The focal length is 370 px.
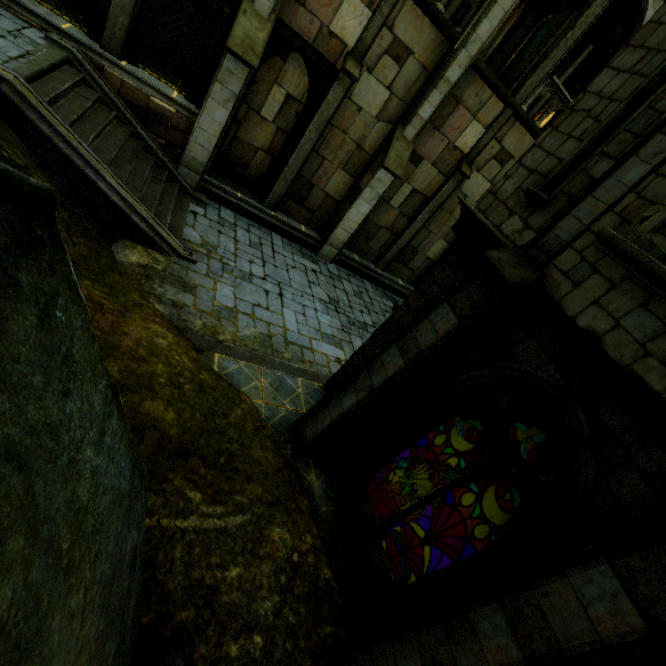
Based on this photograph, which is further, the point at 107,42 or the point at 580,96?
the point at 107,42

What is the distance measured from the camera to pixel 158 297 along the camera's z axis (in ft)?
27.6

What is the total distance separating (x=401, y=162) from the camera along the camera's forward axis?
1351cm

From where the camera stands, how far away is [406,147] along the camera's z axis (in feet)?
44.3

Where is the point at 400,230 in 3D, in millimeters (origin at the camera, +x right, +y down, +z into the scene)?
(3069, -4693, 16711)

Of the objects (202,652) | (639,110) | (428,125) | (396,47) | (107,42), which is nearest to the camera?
(202,652)

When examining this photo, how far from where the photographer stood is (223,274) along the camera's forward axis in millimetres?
10588

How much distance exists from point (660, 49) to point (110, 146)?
36.4ft

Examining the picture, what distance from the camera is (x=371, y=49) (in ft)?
38.8

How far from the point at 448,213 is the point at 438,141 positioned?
328cm

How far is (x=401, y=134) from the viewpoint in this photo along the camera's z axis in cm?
1332

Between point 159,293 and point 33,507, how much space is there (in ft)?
25.6

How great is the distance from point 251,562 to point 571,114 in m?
8.14

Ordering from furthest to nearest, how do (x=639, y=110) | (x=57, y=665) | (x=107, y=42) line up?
(x=107, y=42) → (x=639, y=110) → (x=57, y=665)

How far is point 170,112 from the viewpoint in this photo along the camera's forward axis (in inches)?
434

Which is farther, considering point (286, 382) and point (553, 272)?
point (286, 382)

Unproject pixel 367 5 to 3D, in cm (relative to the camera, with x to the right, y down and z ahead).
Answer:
(103, -990, 1106)

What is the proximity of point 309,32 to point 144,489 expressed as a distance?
1324 cm

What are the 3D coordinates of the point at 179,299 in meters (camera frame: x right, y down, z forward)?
(-3.69, -0.80, 8.79)

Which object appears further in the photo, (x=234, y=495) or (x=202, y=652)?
(x=234, y=495)

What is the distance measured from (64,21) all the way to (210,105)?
4.21m

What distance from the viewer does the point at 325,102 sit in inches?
485

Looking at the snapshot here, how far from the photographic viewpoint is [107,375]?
2.44m
